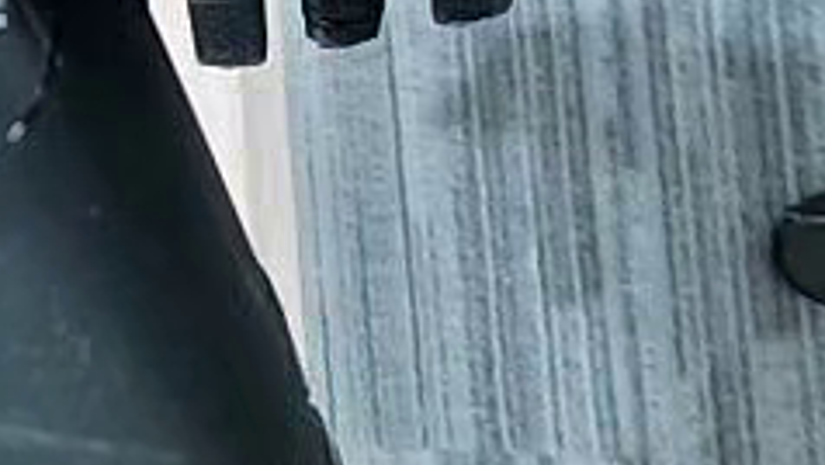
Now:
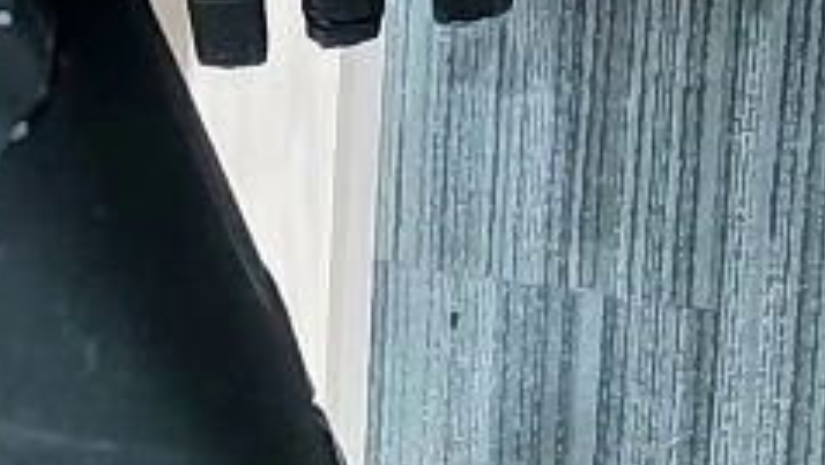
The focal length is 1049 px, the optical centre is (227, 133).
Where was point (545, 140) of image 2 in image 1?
[459, 307]
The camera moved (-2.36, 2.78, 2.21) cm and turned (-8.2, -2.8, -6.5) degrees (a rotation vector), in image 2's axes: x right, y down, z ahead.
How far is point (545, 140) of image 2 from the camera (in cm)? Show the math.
Same point in image 1: (459, 307)
Lens distortion: small
Without the rotation = (459, 307) rotated by (8.2, 2.8, 6.5) degrees = (497, 185)
Parallax in x = 497 - 545 = -48 px
Pixels from centre = 497 - 227 = 270 px
Depth = (focal length · move right - pixels from centre · move ahead) / parallax = (1049 · (-2.36) - 270 · 2.21) / (-48) = (-2475.64 - 596.7) / (-48) = -3072.34 / (-48) = 64.0 cm
